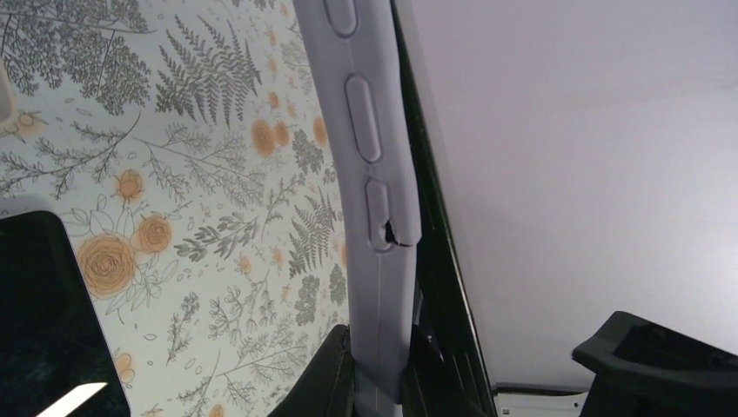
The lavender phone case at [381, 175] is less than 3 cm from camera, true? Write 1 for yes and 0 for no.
0
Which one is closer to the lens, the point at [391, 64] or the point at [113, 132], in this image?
point at [391, 64]
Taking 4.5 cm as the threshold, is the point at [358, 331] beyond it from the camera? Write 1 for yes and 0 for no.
1
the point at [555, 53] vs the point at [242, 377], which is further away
point at [555, 53]
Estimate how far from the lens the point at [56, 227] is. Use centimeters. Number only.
20.4
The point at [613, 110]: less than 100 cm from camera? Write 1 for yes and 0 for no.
1
